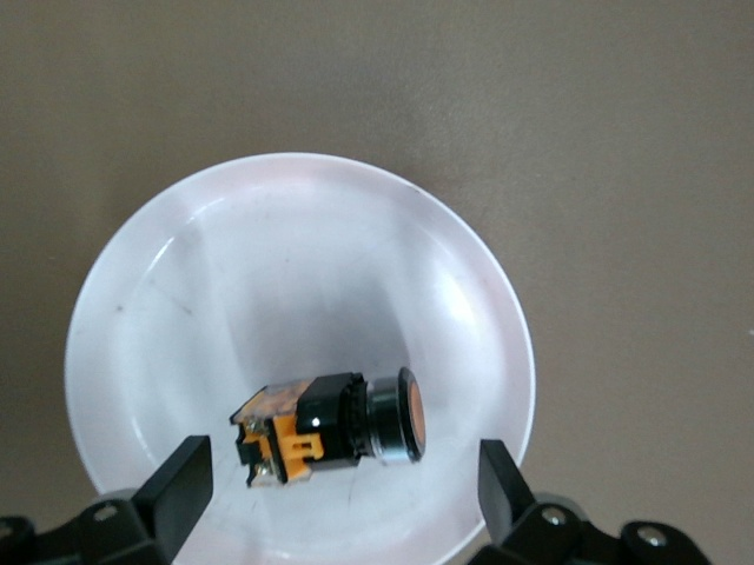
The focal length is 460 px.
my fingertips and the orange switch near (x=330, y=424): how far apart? About 13 millimetres
